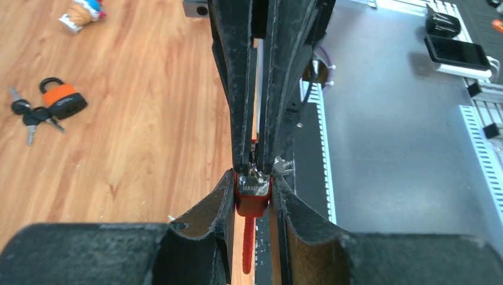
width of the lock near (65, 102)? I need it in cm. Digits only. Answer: 4.3
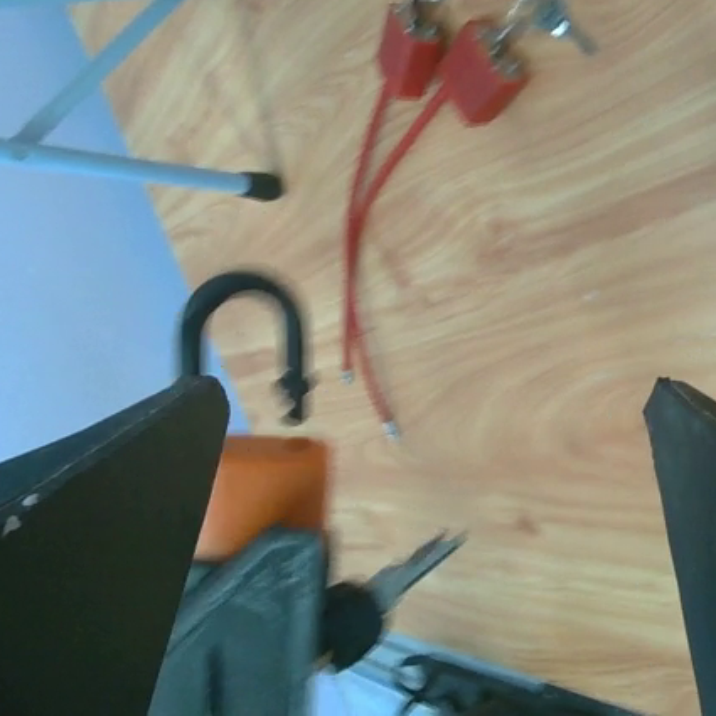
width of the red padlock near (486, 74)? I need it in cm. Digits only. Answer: 3.1
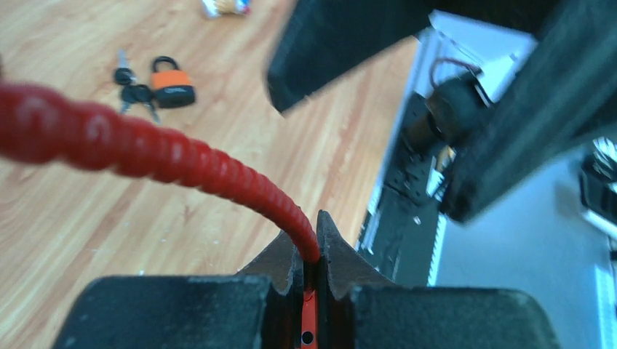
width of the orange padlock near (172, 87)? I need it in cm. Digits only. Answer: 4.4
